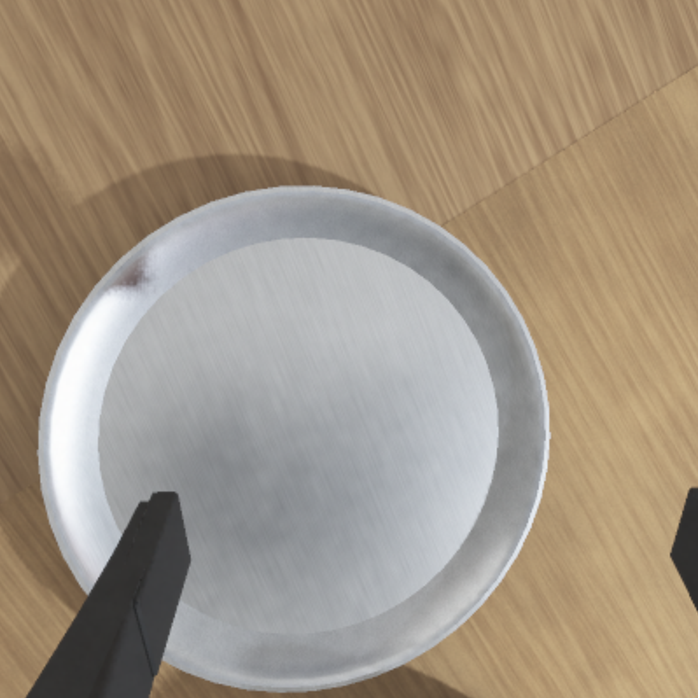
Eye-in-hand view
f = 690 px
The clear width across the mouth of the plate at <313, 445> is 13 cm.
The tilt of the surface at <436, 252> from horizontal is 32°.
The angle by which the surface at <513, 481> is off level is 28°.
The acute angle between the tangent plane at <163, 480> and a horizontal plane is 0°.
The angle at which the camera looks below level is 80°.
